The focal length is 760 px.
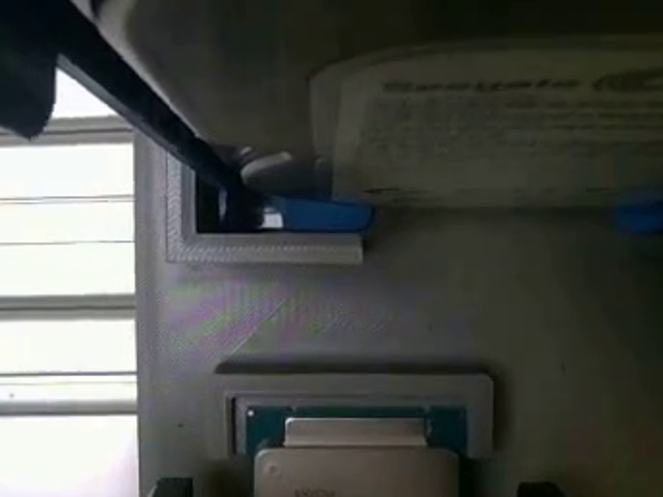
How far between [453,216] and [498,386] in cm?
3.8

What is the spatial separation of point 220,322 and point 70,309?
3.6 cm

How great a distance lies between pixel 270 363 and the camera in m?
0.162

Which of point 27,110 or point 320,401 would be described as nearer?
point 27,110

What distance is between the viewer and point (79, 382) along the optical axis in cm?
17.0

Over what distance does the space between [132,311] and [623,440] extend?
111 millimetres

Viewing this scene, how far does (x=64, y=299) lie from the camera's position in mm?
169

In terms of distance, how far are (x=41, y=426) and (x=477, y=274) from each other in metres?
0.104

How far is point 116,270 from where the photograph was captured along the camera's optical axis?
0.169 metres

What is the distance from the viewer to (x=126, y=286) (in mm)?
169

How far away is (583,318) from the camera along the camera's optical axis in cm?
16.4

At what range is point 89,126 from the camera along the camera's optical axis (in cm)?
16.8

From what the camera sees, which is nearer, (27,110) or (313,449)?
(27,110)

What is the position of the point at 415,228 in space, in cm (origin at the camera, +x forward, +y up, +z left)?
(16.3, 0.4, -1.8)

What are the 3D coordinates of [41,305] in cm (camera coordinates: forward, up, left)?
(16.9, -1.3, 6.6)

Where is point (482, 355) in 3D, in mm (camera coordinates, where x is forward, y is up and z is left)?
(163, -23, -32)

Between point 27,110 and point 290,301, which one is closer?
point 27,110

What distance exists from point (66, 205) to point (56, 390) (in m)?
0.043

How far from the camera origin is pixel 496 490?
164mm

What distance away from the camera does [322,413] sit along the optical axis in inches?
6.08

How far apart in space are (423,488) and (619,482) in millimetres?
46
